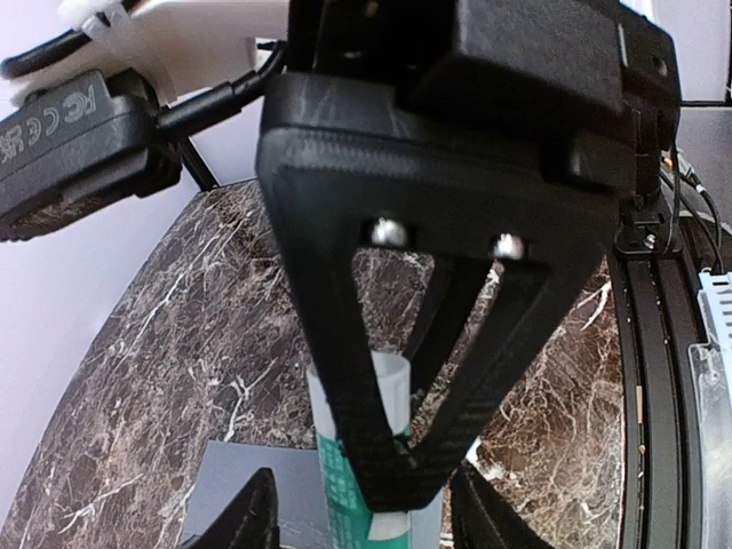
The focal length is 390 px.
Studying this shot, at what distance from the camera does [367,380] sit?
0.243ft

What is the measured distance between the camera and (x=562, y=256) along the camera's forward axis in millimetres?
62

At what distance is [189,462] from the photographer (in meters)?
0.327

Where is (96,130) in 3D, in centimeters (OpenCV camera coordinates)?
(-5.2, -2.9, 6.3)

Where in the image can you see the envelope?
(235, 480)

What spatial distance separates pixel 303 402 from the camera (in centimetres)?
33.2

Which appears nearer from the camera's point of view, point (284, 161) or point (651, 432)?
point (284, 161)

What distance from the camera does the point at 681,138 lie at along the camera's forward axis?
0.339 meters

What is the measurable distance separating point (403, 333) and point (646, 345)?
0.209 meters

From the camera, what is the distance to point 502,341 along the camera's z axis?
7.2 cm

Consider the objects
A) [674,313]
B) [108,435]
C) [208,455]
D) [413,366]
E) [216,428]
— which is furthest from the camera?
[108,435]

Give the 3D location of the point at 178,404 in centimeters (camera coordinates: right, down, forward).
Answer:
(-19.3, 14.0, 38.3)

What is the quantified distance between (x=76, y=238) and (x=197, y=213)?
0.235m

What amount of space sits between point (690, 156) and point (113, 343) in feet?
2.681

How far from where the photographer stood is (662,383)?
219 millimetres

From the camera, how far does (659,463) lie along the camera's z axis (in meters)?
0.186

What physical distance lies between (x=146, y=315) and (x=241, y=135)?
1.295 feet

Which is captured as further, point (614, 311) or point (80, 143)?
point (614, 311)
